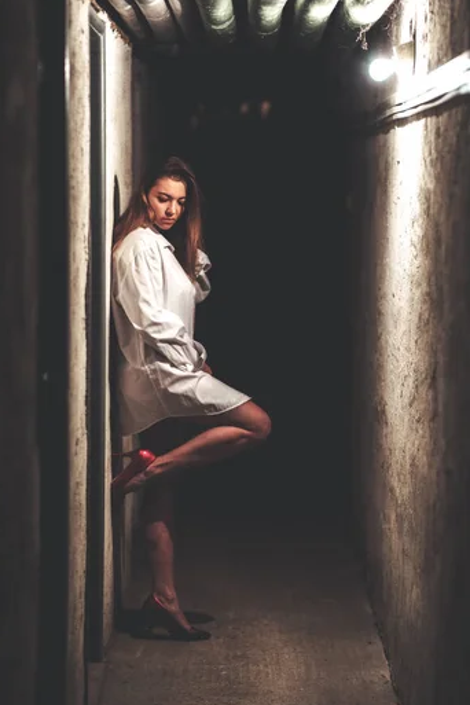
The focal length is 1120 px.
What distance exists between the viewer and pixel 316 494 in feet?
31.0

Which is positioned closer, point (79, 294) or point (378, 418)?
point (79, 294)

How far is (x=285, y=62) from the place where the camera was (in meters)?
10.9

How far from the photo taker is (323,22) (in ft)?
20.1

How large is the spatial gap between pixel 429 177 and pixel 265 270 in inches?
282

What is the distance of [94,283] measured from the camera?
5412 millimetres

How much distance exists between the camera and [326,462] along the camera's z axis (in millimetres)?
10429

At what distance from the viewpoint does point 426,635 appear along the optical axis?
4411 mm

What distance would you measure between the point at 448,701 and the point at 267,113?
28.3ft

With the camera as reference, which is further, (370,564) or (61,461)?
(370,564)

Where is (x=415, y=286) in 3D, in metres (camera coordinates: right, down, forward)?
(0.78, -0.28, 4.82)

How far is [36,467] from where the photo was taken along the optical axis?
3366 millimetres

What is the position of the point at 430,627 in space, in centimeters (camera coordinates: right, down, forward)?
(75, 105, 431)

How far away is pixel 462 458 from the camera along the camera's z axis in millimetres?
3699

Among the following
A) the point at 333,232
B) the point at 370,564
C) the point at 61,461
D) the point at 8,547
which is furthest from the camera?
the point at 333,232

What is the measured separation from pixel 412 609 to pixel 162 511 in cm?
184

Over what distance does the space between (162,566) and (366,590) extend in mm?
1499

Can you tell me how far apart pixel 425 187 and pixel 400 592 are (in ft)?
6.35

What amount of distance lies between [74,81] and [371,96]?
291 cm

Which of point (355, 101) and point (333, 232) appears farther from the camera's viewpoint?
point (333, 232)

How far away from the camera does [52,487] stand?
162 inches

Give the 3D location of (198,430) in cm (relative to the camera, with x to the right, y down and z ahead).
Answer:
(-31, 67, 964)

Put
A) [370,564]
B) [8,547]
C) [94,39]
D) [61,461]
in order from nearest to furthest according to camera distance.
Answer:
[8,547], [61,461], [94,39], [370,564]
